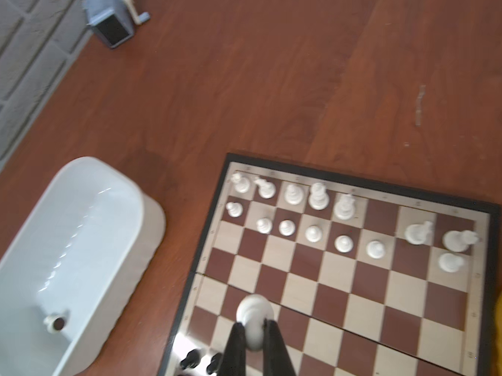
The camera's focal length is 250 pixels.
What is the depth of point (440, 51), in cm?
31.1
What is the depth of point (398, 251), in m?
0.25
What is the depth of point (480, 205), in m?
0.24
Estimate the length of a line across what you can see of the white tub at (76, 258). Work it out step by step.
Physical span ≈ 17.2 cm
Edge pixels: (6, 251), (117, 319)
Apparent span = √((117 − 6)² + (319 − 251)²) = 130 px
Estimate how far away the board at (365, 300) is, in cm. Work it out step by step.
Physical span ≈ 29.8 cm
Edge pixels: (185, 286), (493, 310)
Apparent span = √((493 − 185)² + (310 − 286)²) = 309 px
Distance = focal length × physical span / apparent span = 250 × 29.8 / 309 = 24.1 cm
